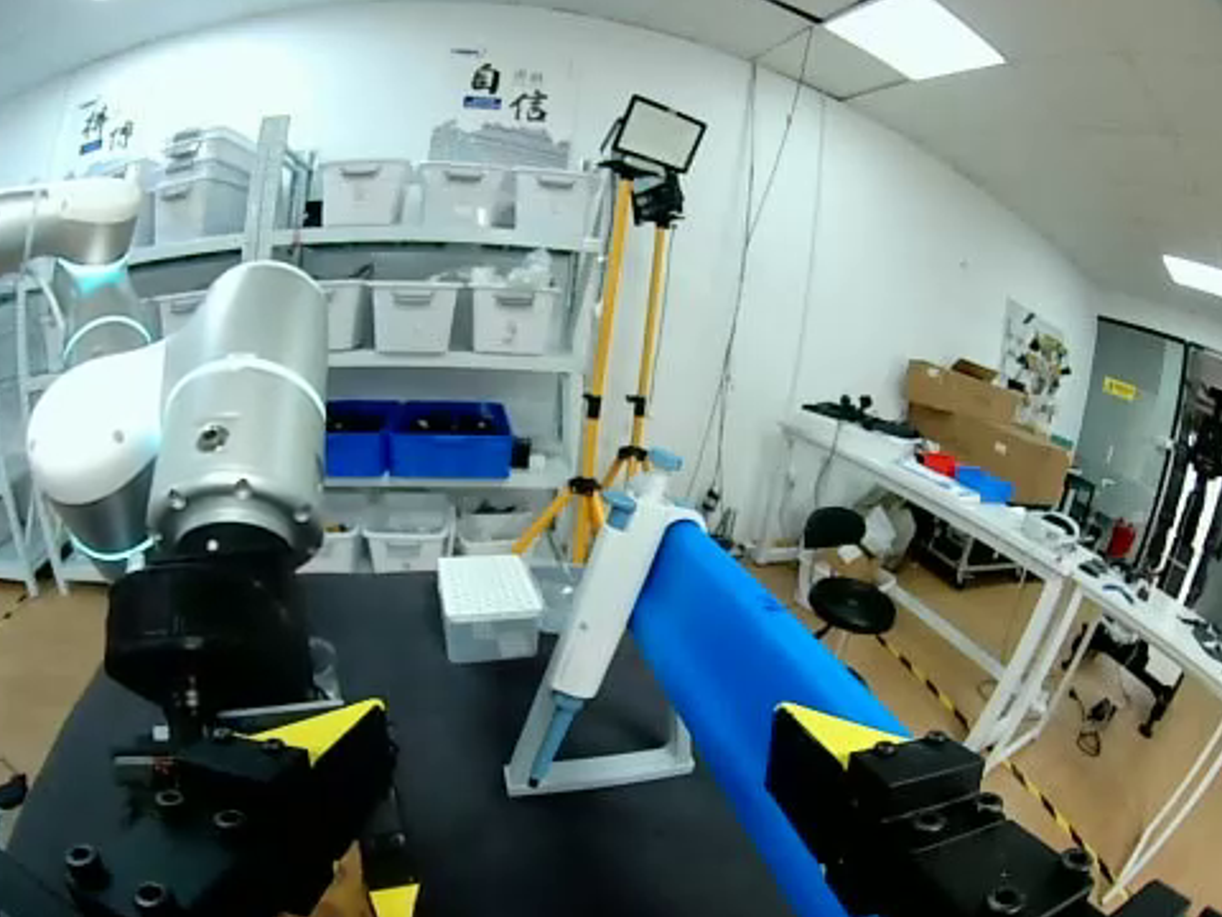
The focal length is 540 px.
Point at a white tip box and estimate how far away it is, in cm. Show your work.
Position in the image: (492, 604)
Edge pixels: (442, 611), (544, 604)
Apparent size = sqrt((544 - 442)^2 + (611 - 604)^2) = 102 px
Physical size: about 10.8 cm
Depth = focal length * physical size / apparent size = 540 * 10.8 / 102 = 57.2 cm
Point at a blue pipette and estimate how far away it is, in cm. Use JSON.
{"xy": [614, 594], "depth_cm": 28.0}
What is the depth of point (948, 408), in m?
2.57
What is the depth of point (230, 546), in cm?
19.6
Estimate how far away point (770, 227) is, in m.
2.28
